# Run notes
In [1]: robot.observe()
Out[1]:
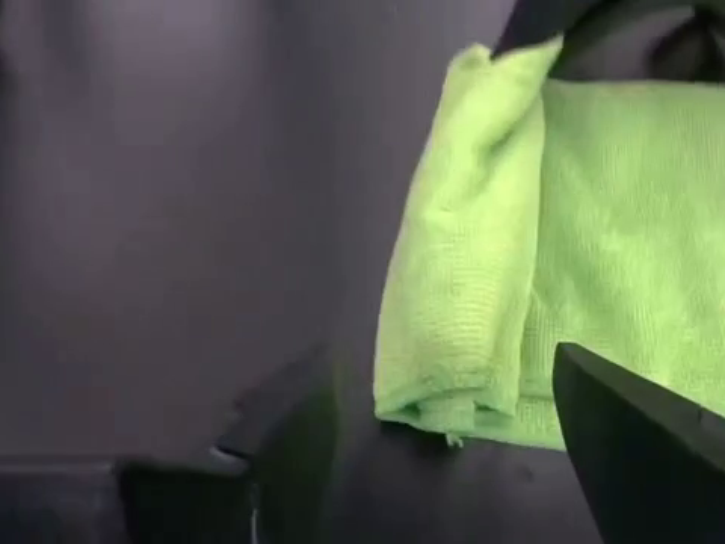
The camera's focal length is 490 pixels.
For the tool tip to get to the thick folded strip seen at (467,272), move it 7 millimetres right, 5 millimetres up and 41 millimetres forward.
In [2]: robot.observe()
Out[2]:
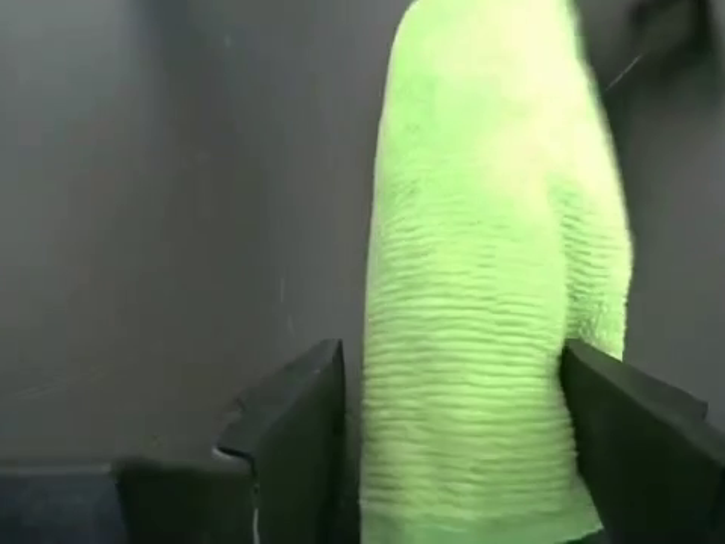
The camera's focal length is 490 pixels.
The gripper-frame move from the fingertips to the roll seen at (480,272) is 5 millimetres right, 21 millimetres up and 1 millimetre back.
